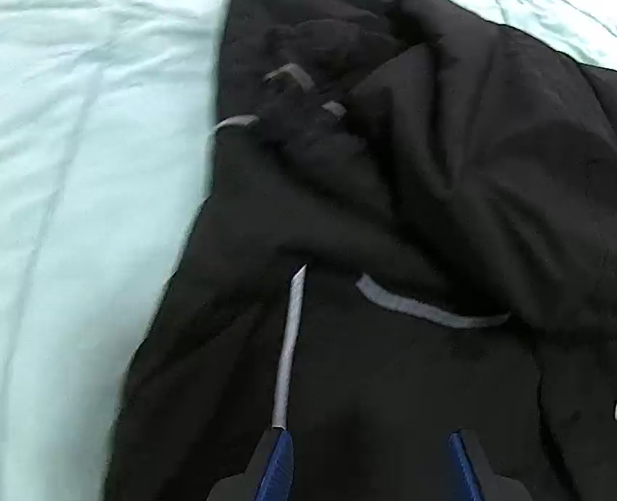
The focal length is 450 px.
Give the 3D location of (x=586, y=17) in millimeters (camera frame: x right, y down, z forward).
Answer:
(397, -381, 521)

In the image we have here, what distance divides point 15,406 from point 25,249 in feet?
0.271

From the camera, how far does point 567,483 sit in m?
0.220

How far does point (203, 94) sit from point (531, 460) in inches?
12.32

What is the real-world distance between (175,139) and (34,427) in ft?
0.588

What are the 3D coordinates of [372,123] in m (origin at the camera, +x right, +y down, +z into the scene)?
(0.032, -0.067, 0.226)

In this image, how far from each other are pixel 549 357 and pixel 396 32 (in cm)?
24.4

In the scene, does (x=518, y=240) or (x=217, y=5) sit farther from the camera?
(x=217, y=5)

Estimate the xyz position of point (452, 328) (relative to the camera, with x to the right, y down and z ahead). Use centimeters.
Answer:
(8.5, 4.5, 25.1)

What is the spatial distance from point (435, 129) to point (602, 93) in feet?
0.631

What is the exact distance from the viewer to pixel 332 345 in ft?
0.729

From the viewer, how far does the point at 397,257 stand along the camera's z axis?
233mm

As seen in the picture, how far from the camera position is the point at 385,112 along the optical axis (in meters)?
0.223

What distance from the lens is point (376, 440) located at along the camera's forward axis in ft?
0.672

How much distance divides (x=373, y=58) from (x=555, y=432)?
262mm

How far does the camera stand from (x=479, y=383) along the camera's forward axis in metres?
0.241

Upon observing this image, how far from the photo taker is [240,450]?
18.5 centimetres

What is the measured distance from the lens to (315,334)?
0.221 metres

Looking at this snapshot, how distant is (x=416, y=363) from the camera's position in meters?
0.233

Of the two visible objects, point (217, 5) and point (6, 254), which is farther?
point (217, 5)
